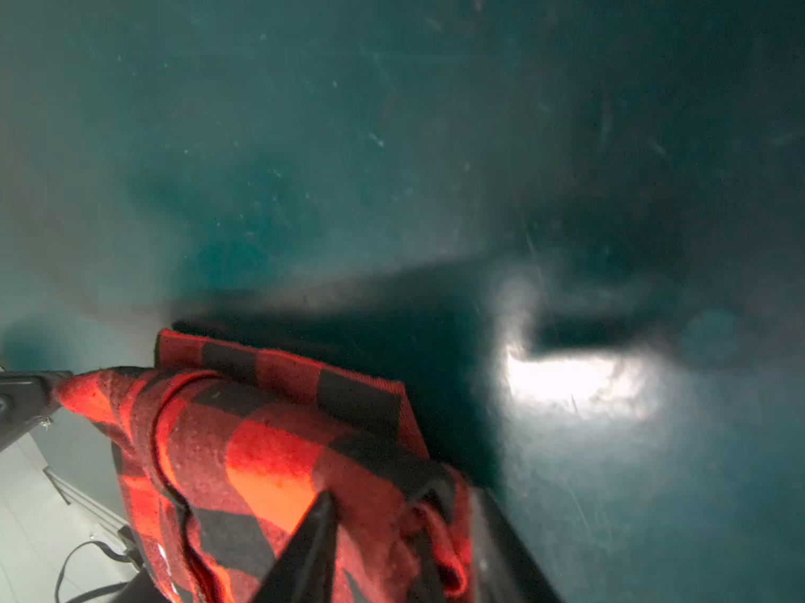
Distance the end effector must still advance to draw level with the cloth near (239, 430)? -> Looks like 0.033 metres.
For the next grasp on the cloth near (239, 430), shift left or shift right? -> The cloth near (239, 430)? left.
